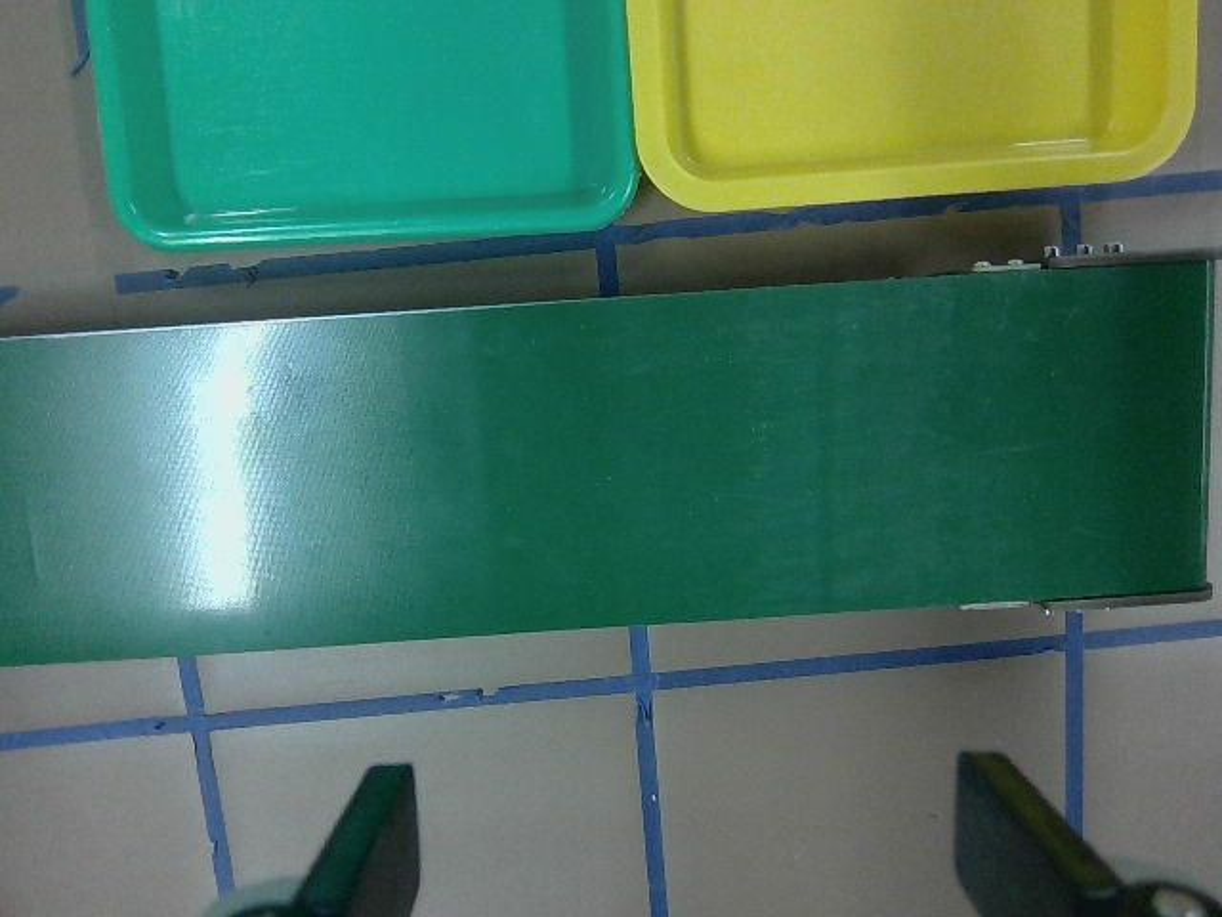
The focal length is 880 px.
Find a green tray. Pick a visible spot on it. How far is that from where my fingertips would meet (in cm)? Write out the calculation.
Where the fingertips would meet: at (682, 784), depth ≈ 16.0 cm
Green tray: at (264, 123), depth ≈ 43.5 cm
Ahead = object depth - fingertip depth = 43.5 - 16.0 = 27.5 cm
Right of the fingertips ≈ -18.7 cm
Down from the fingertips ≈ -22.3 cm
Total distance = sqrt(ahead^2 + right^2 + down^2) = sqrt(27.5^2 + (-18.7)^2 + (-22.3)^2) = 40.0 cm
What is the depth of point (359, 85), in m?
0.433
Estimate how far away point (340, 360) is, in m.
0.387
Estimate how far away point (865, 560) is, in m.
0.401
